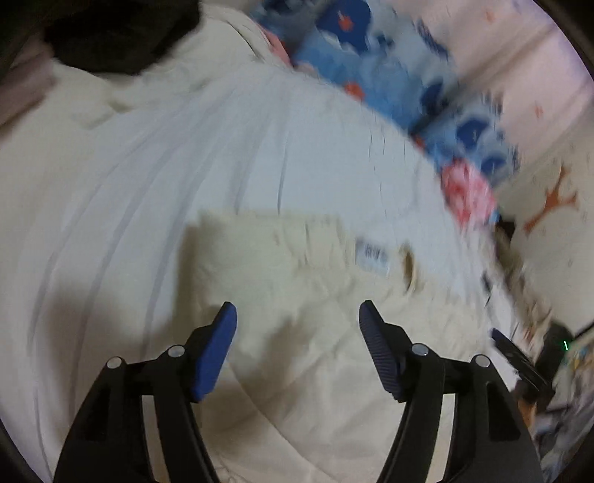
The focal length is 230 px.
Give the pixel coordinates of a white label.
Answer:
(371, 256)

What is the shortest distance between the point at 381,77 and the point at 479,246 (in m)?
0.776

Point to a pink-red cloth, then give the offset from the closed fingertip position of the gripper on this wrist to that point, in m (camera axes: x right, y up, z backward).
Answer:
[467,193], offset (0.646, 0.241, -0.545)

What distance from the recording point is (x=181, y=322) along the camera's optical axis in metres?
0.155

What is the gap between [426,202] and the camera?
55.8 centimetres

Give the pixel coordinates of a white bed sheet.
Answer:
(222, 148)

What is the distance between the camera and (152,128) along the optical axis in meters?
0.246

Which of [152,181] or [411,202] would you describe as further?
[411,202]

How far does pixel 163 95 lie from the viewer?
297mm

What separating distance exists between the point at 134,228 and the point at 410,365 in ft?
0.727

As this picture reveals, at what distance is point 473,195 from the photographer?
67.9cm

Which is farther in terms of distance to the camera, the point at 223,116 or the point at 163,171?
the point at 223,116

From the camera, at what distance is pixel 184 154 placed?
0.818ft

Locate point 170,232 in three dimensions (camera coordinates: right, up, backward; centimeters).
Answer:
(-11.8, 1.5, -19.0)

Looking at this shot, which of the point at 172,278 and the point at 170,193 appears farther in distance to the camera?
the point at 170,193

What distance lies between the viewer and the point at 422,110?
79.0 cm

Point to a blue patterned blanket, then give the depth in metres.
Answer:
(390, 74), 0.661 metres

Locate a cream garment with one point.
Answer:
[297, 282]

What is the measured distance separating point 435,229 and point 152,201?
572 millimetres

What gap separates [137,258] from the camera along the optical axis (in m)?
0.158

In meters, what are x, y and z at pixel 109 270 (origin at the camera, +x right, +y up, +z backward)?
(-0.151, -0.018, -0.137)

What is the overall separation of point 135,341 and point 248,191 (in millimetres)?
204
